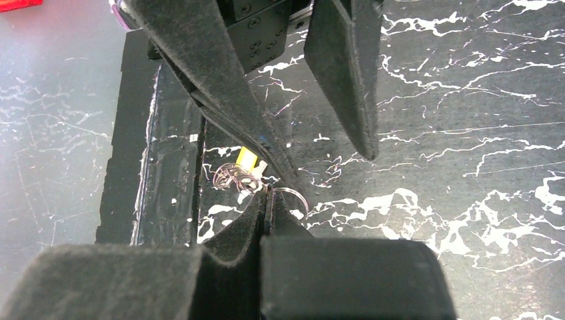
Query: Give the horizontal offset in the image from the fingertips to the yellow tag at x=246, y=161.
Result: 0.029 metres left
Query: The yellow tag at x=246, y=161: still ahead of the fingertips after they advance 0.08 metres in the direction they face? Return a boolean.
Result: True
